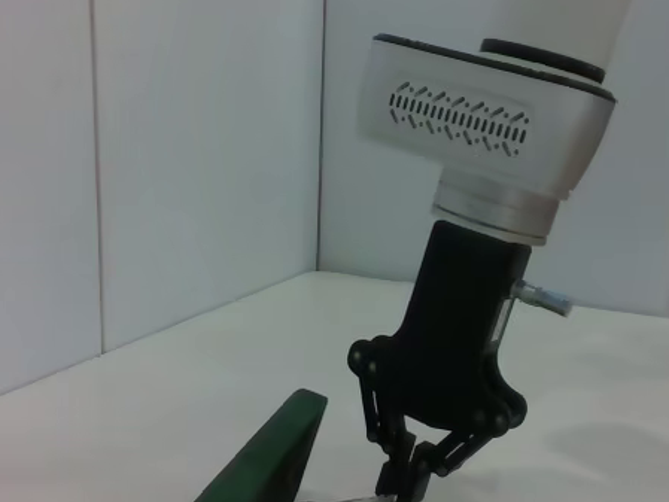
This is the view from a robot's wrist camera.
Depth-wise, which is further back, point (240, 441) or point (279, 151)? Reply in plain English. Point (279, 151).
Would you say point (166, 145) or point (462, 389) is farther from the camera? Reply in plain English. Looks like point (166, 145).
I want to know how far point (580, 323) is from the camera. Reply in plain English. About 88.3 centimetres from the camera.
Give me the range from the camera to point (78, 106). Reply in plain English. I'd say 65.3 centimetres.
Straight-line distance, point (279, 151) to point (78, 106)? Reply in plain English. Straight line: 30.4 centimetres.
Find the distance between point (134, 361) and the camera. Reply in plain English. The depth is 72.1 centimetres.
